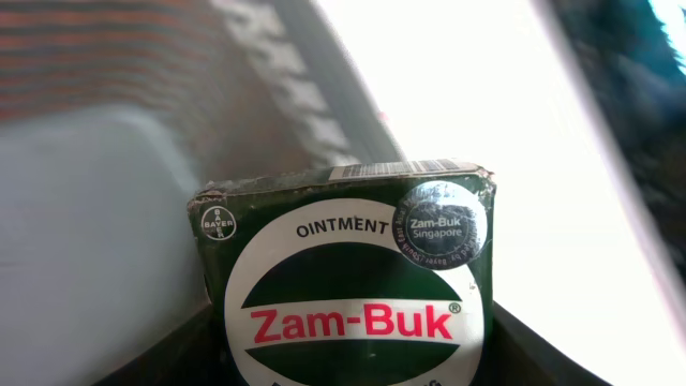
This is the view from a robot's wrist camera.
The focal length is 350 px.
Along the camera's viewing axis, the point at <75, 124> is thirty-six centimetres out.
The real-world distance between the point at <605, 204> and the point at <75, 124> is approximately fifty-nine centimetres.
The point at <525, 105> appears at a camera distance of forty centimetres.
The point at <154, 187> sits forty-one centimetres from the camera.
